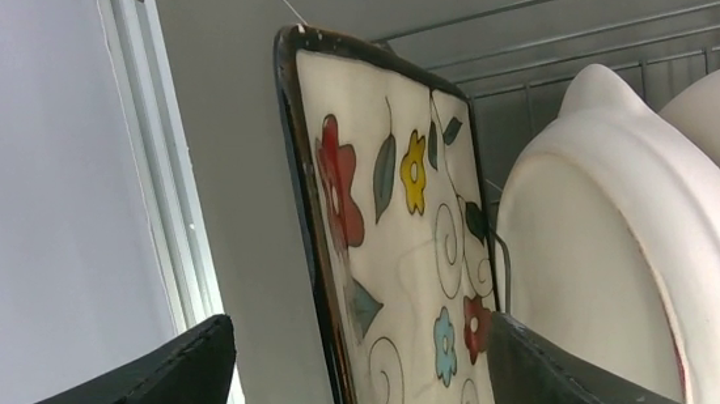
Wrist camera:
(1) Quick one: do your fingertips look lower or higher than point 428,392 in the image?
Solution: In the image, the fingertips appear higher than point 428,392.
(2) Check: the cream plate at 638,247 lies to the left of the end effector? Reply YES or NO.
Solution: NO
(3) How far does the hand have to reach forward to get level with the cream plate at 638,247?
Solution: 2.7 centimeters along the approach axis.
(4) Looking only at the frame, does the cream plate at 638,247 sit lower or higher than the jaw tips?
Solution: In the frame, the cream plate at 638,247 appears higher than the jaw tips.
